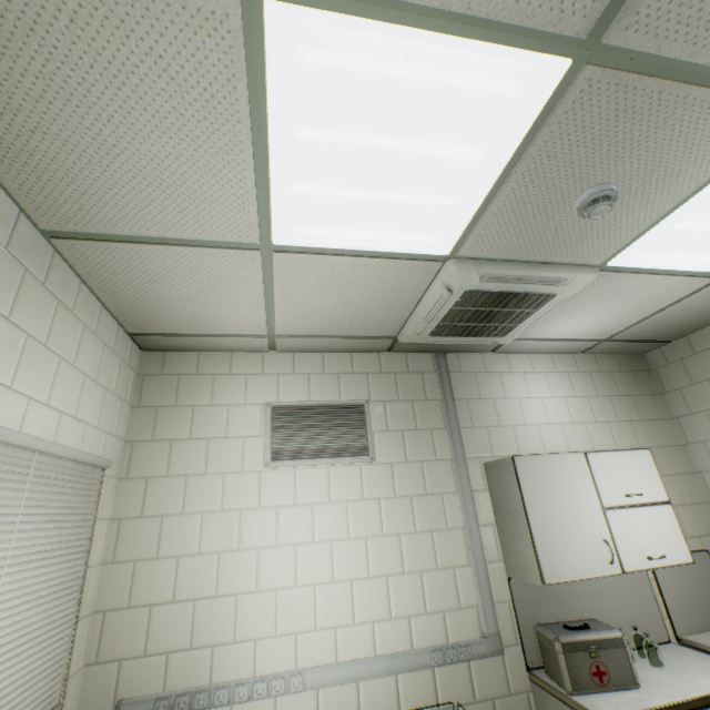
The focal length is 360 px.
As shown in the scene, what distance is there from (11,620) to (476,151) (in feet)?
8.50

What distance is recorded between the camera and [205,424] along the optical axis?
2641 millimetres

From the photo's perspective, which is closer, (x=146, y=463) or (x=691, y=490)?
(x=146, y=463)

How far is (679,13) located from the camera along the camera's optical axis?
3.38ft

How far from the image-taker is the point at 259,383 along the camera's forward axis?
9.32 feet

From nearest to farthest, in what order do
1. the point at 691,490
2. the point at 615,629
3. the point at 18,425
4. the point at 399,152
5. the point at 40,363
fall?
the point at 399,152, the point at 18,425, the point at 40,363, the point at 615,629, the point at 691,490

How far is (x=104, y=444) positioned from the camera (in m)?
2.21

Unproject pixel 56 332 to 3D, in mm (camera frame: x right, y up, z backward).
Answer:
(-1457, 111, -1729)

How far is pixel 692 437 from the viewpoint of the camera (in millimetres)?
3291

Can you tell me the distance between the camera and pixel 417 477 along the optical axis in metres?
2.77

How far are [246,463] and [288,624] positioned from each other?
1.05 metres

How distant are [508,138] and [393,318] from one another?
140 centimetres

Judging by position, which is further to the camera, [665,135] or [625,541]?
[625,541]

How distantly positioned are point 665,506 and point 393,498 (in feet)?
6.53

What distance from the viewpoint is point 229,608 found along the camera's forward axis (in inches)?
87.7

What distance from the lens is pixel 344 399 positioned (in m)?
2.92

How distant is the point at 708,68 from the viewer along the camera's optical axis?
3.89ft

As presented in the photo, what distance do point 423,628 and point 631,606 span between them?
65.5 inches

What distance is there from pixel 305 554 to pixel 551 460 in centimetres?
187

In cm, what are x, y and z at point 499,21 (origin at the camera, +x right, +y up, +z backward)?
(41, 95, -101)

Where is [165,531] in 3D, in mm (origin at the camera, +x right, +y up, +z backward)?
(-1240, -1160, -2328)

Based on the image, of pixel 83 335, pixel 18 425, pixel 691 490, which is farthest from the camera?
pixel 691 490

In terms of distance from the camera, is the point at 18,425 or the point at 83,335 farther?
the point at 83,335
